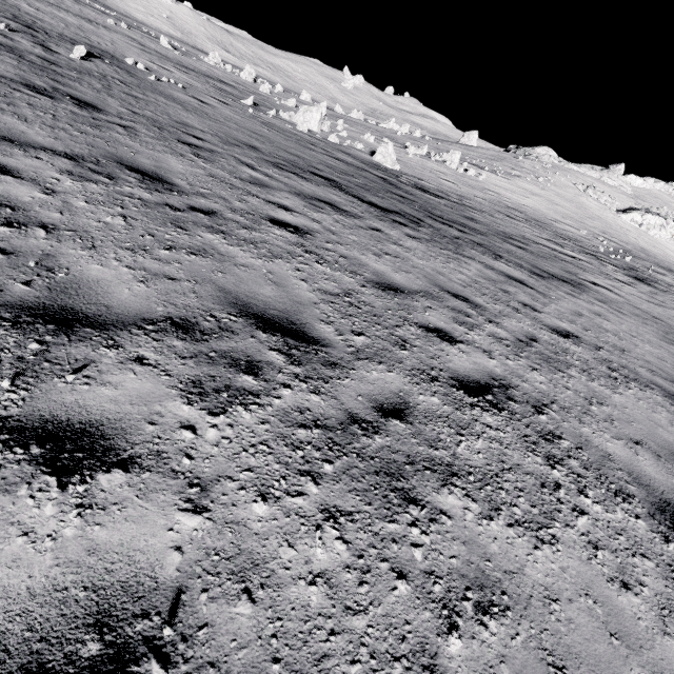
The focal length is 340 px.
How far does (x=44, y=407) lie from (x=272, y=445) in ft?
4.39

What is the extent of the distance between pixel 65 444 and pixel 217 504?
0.88 m

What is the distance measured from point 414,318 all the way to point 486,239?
9.95 m

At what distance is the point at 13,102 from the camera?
5.82 metres

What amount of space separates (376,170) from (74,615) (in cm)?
1929

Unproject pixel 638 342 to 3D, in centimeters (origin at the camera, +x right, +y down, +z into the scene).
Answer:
(778, 15, 869)

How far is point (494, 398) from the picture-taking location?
384 centimetres

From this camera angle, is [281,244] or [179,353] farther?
[281,244]

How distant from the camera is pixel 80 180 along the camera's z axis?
4.40 metres

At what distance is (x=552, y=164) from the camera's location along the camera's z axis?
54.2 m

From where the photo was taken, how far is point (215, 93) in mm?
18266

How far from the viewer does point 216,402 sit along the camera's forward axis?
241cm

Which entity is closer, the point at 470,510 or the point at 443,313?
the point at 470,510

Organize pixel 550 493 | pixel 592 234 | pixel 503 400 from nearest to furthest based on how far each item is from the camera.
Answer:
pixel 550 493
pixel 503 400
pixel 592 234

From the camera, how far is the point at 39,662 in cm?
122

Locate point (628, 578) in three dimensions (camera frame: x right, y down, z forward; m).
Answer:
(2.16, 1.79, 2.50)

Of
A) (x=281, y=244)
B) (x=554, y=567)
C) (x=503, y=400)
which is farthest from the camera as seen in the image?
(x=281, y=244)

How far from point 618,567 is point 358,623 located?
7.33ft

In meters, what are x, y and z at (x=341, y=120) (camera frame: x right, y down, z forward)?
(0.45, -20.59, 32.06)

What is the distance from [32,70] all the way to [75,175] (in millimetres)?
6688

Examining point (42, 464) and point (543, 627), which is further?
point (543, 627)

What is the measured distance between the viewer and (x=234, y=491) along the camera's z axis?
1.96 m

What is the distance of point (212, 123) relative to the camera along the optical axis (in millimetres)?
11000
